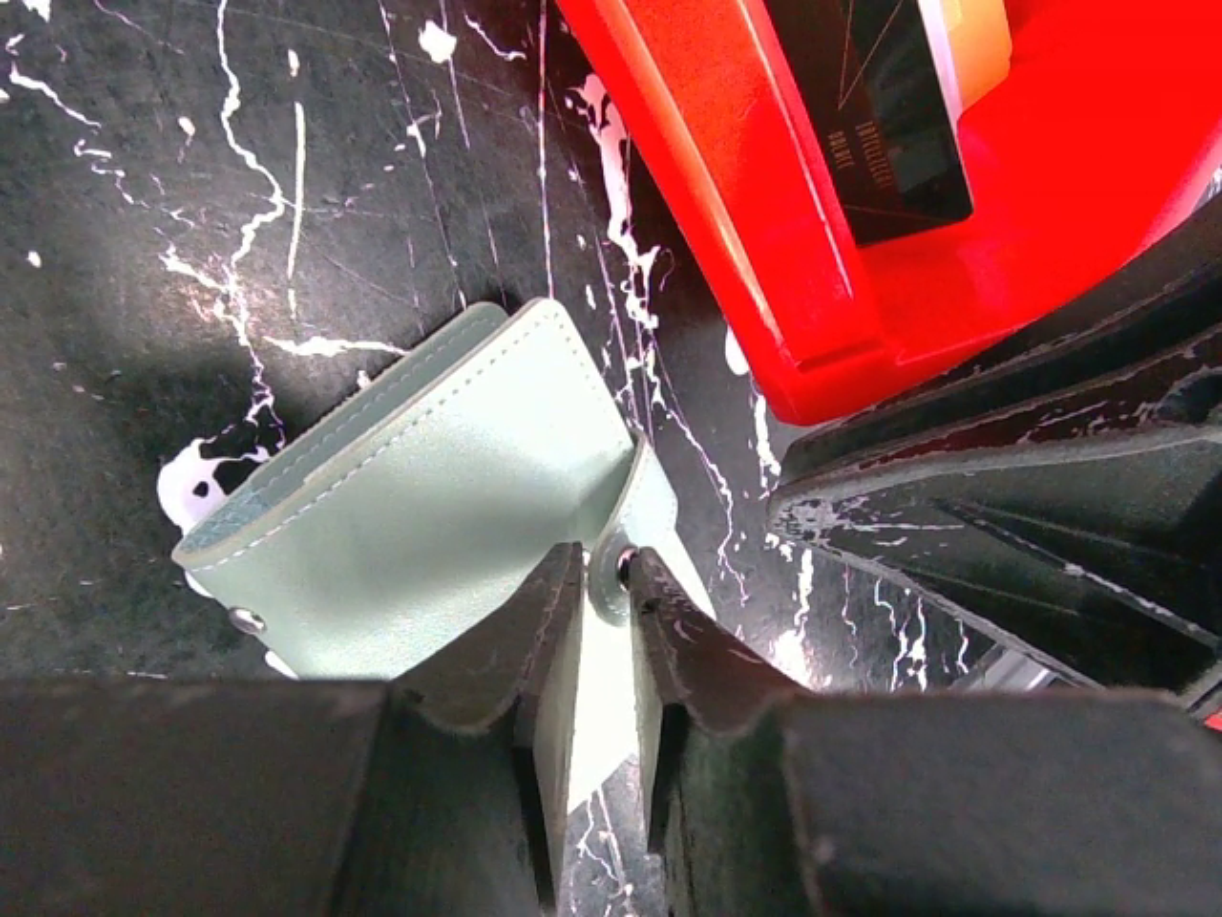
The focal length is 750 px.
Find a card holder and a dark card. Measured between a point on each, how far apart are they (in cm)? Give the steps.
Card holder: at (413, 501), depth ≈ 13.2 cm
Dark card: at (879, 115), depth ≈ 14.7 cm
Gap in the image plane ≈ 11.6 cm
Depth gap = 14.7 − 13.2 = 1.5 cm
Distance = √(gap in the image plane² + depth gap²) = √(11.6² + 1.5²) = 11.7 cm
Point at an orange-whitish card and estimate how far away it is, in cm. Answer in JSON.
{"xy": [974, 39], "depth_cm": 20.4}
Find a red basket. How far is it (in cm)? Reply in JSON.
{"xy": [736, 211], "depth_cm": 13.9}
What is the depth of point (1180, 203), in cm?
15.0
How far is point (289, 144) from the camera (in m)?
0.12
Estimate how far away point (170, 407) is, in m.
0.12
